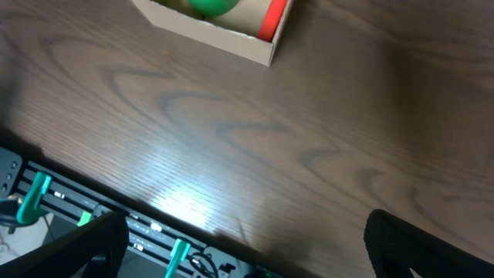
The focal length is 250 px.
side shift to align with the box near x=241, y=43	6 mm left
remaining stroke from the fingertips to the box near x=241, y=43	264 mm
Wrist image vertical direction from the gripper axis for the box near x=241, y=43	Up
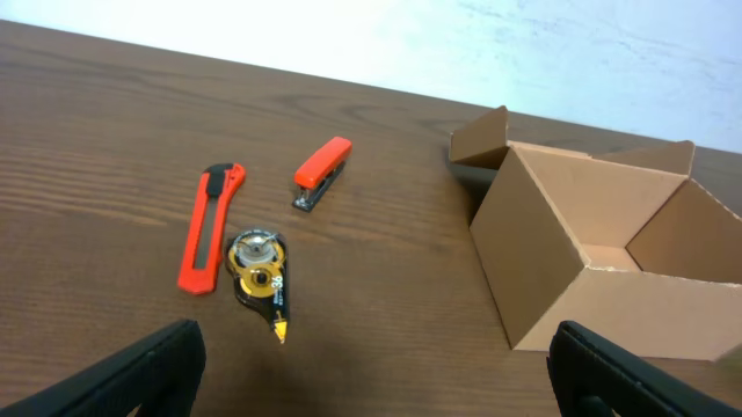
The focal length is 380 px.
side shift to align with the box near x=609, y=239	248 mm right
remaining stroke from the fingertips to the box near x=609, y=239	270 mm
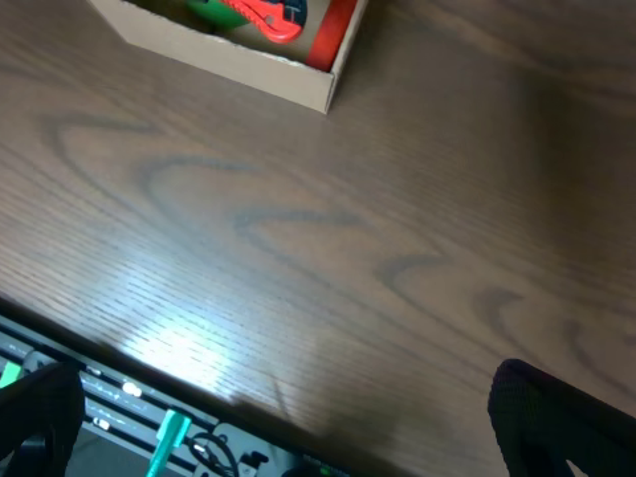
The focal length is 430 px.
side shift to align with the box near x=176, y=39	82 mm left
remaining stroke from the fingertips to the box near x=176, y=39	279 mm
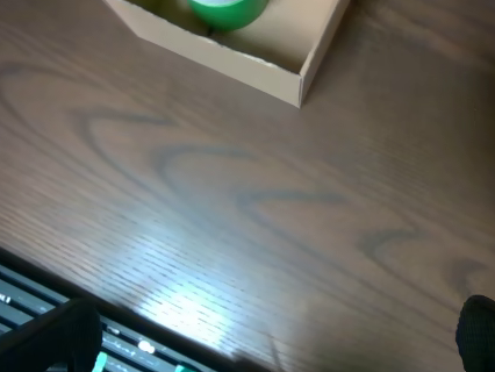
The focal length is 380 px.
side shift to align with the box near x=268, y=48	11 mm left
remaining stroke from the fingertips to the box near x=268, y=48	348 mm
